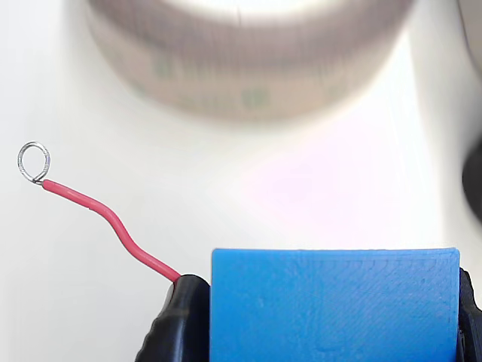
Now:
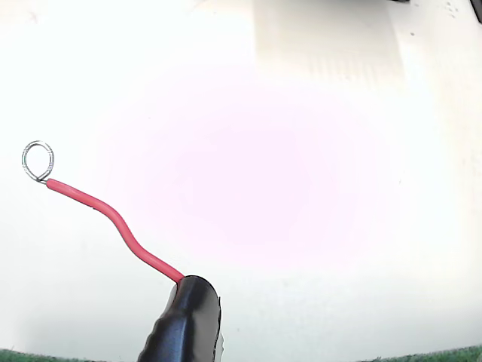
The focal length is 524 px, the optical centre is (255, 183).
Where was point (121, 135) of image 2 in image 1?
out of view
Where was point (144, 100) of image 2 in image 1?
out of view
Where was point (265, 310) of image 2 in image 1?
out of view
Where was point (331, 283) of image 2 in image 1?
out of view
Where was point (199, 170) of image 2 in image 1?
out of view
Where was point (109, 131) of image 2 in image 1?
out of view
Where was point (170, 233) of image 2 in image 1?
out of view
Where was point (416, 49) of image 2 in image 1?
out of view
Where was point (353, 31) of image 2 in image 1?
out of view
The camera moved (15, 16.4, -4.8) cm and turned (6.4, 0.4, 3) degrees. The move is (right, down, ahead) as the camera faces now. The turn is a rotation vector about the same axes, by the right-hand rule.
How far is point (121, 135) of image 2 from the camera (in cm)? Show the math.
Same point in image 1: out of view, so can't triangulate
Depth ~ 26.4 cm
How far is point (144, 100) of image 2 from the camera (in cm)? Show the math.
Same point in image 1: out of view, so can't triangulate
Depth ~ 27.3 cm
